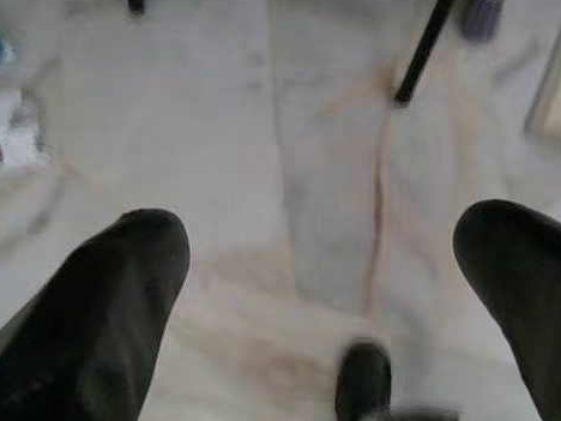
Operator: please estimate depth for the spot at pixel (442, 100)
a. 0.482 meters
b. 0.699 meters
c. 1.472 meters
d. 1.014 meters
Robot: b. 0.699 meters
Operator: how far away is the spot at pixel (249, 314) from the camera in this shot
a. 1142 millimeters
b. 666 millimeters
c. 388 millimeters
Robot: b. 666 millimeters
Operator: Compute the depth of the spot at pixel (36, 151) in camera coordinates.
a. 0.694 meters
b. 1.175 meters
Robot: a. 0.694 meters
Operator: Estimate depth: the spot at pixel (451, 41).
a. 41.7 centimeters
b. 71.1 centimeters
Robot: b. 71.1 centimeters
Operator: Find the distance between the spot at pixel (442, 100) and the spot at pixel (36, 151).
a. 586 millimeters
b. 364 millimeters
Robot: a. 586 millimeters
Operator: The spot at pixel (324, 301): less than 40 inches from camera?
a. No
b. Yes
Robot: b. Yes
